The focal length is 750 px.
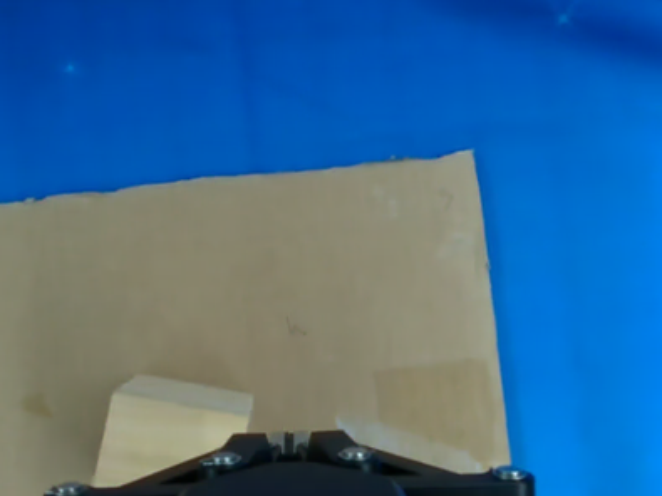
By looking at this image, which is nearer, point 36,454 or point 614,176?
point 36,454

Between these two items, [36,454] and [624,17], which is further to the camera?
[624,17]

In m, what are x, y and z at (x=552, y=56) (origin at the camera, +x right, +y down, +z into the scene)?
(0.117, -0.102, 0.409)

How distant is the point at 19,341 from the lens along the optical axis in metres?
0.38

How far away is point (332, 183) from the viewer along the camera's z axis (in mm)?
398

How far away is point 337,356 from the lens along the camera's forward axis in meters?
0.39

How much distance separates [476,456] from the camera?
1.300ft

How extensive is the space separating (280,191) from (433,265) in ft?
0.29

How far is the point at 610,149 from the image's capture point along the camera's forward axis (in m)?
0.41

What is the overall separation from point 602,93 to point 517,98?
4.5 cm

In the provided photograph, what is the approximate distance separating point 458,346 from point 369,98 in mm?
138

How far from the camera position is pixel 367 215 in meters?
0.40

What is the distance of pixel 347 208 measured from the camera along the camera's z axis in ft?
1.30

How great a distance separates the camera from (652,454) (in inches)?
15.98

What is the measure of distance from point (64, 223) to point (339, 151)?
0.15m

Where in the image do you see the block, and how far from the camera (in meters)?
(170, 431), 0.326 meters

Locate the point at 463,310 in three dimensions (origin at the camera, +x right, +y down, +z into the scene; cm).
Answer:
(6.9, 3.3, 39.9)
